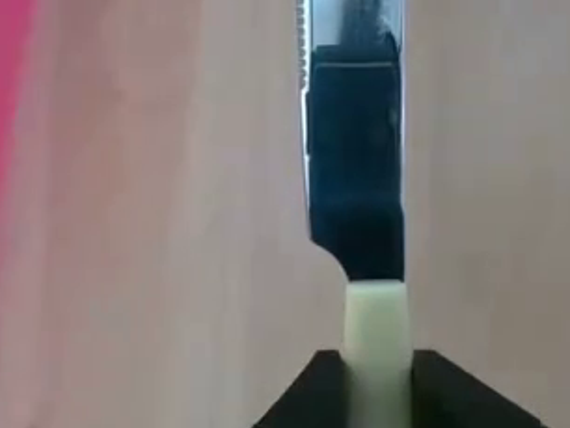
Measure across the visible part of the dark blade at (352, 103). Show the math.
Real size ~ 1.5 cm
Opposite edges: (304, 103), (401, 103)
Apparent size = 401 - 304 = 97 px
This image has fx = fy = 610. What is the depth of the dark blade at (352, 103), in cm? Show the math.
Distance = focal length * real size / apparent size = 610 * 1.5 / 97 = 9.4 cm
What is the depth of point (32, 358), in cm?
20.0
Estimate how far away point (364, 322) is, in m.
0.096
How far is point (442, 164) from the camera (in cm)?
15.7
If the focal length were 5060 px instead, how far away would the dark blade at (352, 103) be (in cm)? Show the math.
Distance = focal length * real size / apparent size = 5060 * 1.5 / 97 = 78.2 cm
